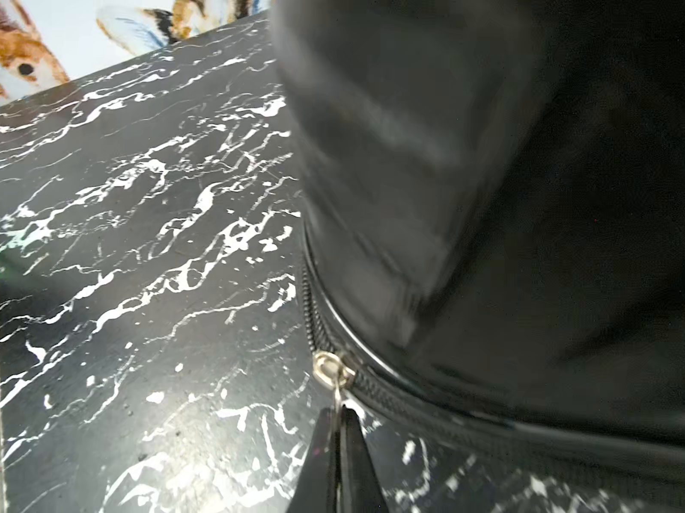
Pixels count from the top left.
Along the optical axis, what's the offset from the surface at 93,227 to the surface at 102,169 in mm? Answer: about 40 millimeters
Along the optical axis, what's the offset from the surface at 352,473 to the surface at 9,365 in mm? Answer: about 131 millimeters
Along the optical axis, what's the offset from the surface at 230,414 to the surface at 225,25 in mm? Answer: about 285 millimeters
